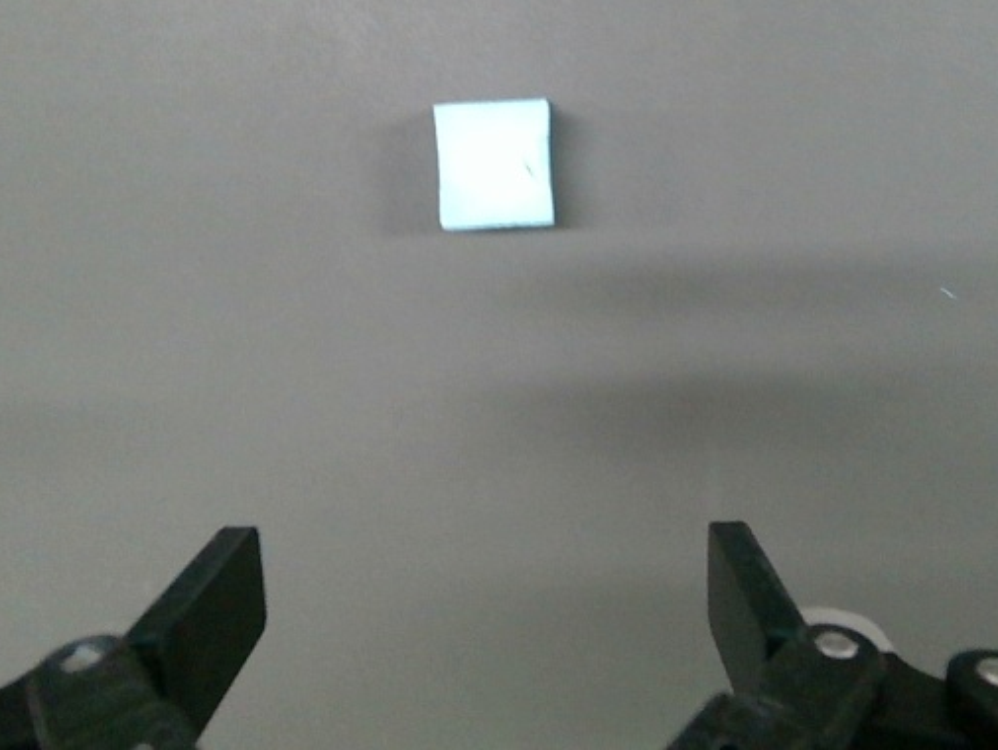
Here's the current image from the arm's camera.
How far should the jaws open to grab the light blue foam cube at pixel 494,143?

Somewhere near 5.7 cm.

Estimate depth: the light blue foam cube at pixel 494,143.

Estimated at 38.9 cm.

